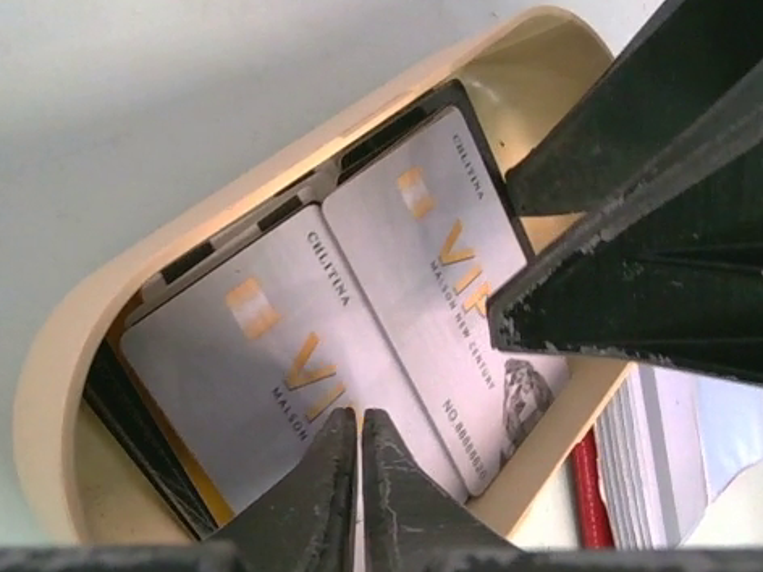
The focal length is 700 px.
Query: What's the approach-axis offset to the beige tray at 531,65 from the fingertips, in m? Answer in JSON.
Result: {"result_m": 0.097}
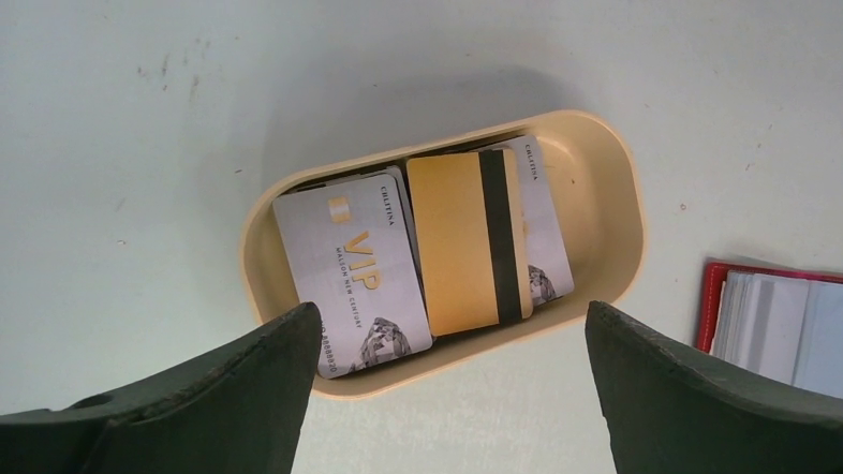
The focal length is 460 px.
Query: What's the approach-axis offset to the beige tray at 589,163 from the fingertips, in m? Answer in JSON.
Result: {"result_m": 0.121}
